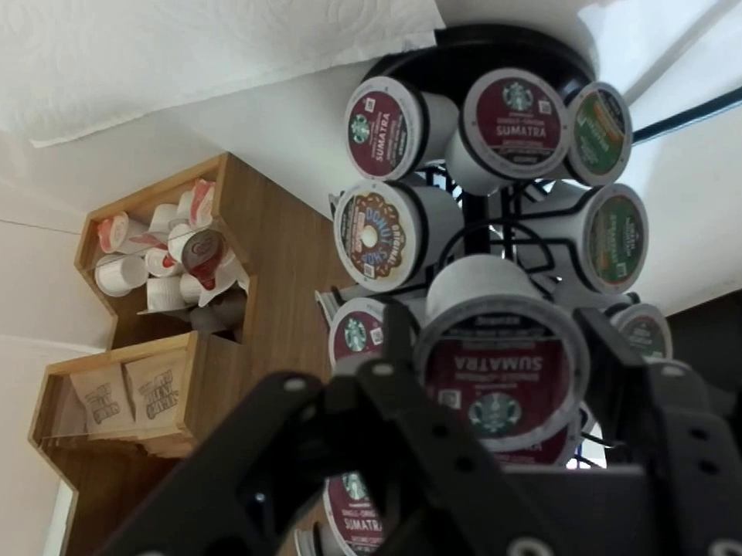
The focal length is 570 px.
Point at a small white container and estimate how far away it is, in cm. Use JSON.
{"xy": [401, 118], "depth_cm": 26.3}
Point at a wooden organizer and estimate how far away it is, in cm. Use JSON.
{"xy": [274, 230], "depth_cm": 41.9}
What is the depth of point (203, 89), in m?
0.326
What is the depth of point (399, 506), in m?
0.101
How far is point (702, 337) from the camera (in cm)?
64.0
